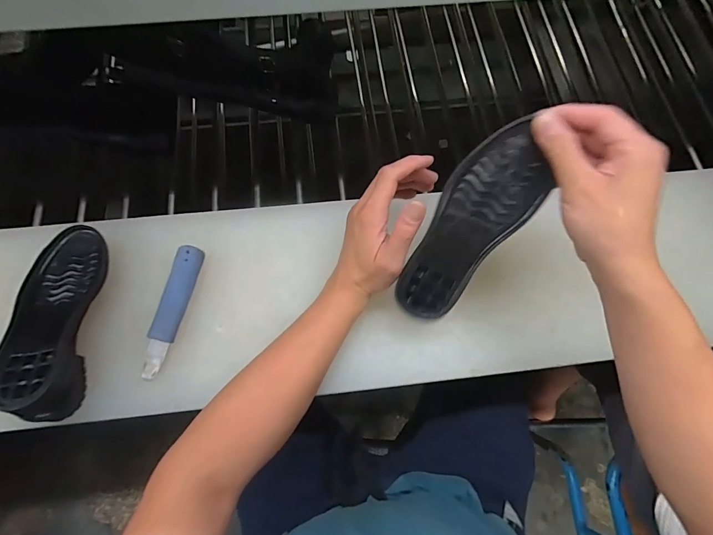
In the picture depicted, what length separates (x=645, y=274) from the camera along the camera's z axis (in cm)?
28.4

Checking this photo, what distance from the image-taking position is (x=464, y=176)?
348mm

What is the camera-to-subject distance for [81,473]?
1.28 metres

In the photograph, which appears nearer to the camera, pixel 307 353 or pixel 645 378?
pixel 645 378

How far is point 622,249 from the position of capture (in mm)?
284

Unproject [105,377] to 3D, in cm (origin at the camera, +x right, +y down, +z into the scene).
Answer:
(-28.3, 12.3, 42.3)

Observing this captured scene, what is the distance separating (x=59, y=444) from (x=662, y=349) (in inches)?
65.01

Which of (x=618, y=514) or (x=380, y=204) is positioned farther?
(x=618, y=514)

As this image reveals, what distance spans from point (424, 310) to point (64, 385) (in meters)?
0.37

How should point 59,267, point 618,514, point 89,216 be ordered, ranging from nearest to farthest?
point 59,267, point 89,216, point 618,514

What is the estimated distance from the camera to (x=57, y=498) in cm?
125.8

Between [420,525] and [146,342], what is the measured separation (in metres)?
0.36

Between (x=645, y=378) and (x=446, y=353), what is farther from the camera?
(x=446, y=353)

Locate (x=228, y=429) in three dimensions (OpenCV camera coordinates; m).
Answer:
(-0.115, 0.145, 0.335)

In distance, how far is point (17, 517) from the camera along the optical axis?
116.9cm

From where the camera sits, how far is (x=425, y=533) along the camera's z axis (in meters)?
0.37

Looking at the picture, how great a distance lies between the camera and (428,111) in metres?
0.89

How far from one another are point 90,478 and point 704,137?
1.90m

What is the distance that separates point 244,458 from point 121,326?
8.61 inches

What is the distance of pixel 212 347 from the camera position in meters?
0.44

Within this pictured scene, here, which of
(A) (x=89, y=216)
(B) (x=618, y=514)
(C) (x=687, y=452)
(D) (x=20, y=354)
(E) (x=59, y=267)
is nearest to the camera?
(C) (x=687, y=452)

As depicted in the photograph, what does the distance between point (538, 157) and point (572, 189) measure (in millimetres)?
52

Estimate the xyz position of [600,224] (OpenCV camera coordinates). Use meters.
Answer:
(0.188, -0.033, 0.289)
